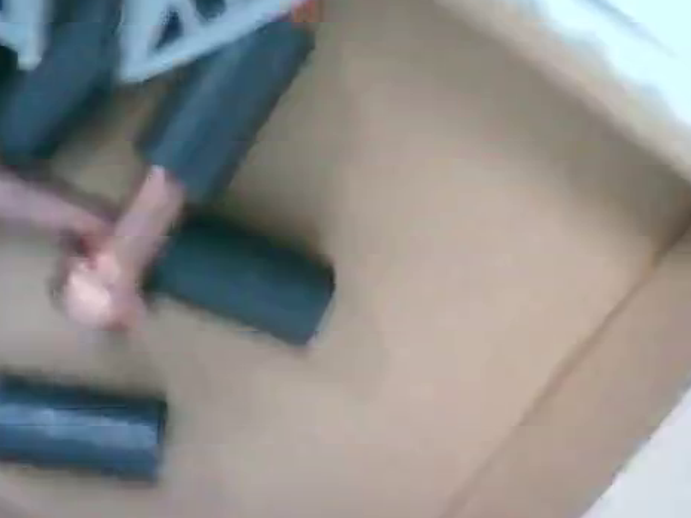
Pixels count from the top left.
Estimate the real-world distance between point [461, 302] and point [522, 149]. About 4.7 cm
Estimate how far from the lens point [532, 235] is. About 19.5 cm
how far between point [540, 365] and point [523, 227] About 4.5 cm
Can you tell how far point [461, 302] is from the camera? About 20.0 cm
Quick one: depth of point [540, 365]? About 20.7 cm
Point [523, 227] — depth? About 19.4 cm
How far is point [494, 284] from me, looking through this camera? About 19.9 cm
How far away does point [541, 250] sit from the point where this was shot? About 19.6 cm
